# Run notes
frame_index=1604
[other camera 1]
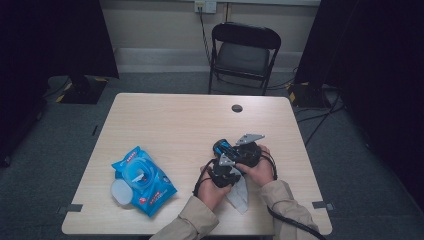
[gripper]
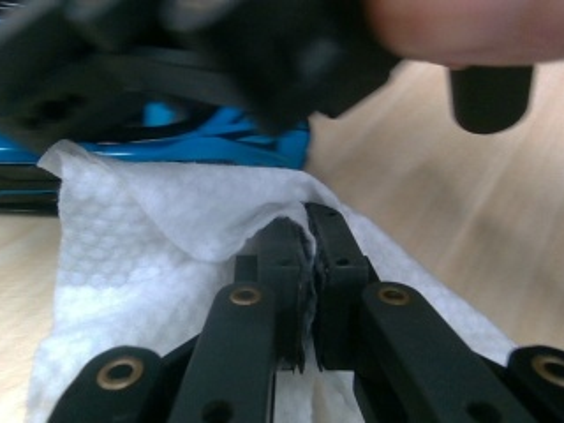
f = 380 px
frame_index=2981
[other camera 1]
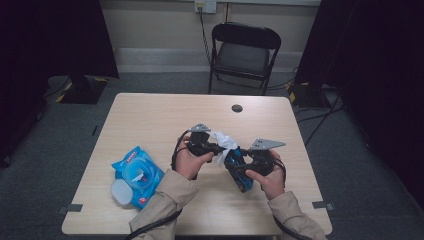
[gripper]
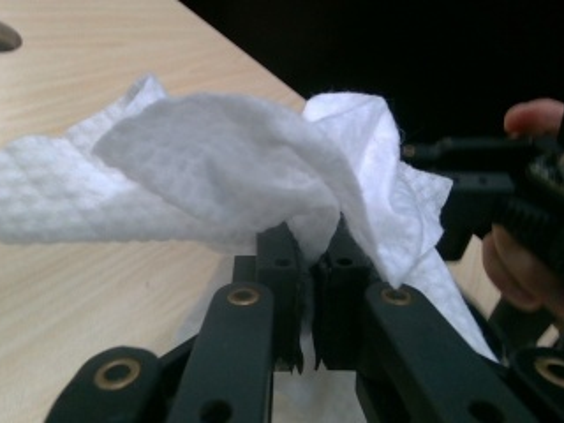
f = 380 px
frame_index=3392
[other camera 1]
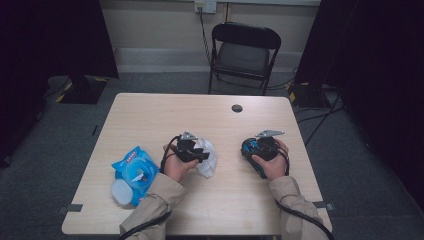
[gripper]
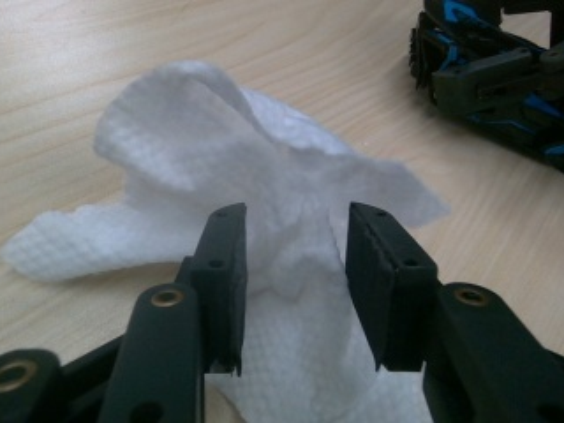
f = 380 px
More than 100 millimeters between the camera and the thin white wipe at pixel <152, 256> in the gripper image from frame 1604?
No
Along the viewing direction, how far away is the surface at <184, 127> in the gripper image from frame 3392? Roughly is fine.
95 millimeters
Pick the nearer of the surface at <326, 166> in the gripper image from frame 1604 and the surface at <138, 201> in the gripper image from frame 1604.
The surface at <138, 201> in the gripper image from frame 1604
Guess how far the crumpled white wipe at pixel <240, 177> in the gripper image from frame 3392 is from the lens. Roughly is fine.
96 millimeters
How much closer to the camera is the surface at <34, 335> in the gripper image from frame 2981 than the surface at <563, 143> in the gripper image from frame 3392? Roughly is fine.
47 millimeters
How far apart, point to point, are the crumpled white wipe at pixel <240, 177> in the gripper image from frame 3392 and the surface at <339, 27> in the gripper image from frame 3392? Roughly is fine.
187 millimeters
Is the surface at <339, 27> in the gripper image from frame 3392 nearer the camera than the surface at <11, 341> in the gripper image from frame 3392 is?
No
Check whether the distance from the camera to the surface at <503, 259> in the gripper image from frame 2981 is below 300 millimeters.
Yes
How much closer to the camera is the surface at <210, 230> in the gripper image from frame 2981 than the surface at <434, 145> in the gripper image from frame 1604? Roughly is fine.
74 millimeters
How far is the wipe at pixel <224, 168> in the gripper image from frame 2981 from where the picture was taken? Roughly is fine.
88 millimeters
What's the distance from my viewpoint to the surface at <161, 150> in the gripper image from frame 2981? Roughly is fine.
88 millimeters
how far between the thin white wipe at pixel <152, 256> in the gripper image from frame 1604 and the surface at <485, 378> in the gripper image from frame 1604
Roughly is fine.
66 millimeters
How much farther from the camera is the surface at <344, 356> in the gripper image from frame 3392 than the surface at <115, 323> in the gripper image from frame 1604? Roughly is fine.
24 millimeters
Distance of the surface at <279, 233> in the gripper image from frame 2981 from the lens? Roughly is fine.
89 millimeters
